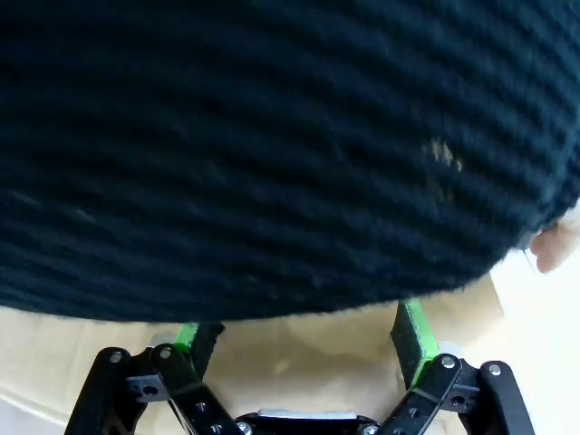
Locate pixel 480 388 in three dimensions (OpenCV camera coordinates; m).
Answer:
(0.073, 0.064, 0.100)

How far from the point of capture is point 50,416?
0.185 metres

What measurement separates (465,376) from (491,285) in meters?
0.226

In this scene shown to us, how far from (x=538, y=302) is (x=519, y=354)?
0.245ft

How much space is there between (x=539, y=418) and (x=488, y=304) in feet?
0.411

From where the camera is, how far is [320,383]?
225 mm

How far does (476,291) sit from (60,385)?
0.393 m

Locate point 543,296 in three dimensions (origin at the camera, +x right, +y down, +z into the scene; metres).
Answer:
(0.273, 0.080, 0.273)

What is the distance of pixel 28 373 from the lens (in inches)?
8.10

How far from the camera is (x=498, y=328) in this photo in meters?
0.252

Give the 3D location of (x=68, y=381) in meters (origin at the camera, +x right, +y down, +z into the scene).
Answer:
(-0.188, 0.135, 0.210)

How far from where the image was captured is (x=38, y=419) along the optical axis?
17.9 centimetres

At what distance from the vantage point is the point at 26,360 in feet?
0.703

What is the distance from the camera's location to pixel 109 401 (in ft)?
0.301

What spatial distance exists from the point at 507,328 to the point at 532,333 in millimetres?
31

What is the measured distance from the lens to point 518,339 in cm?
24.2

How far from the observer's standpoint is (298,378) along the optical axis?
22.9 cm
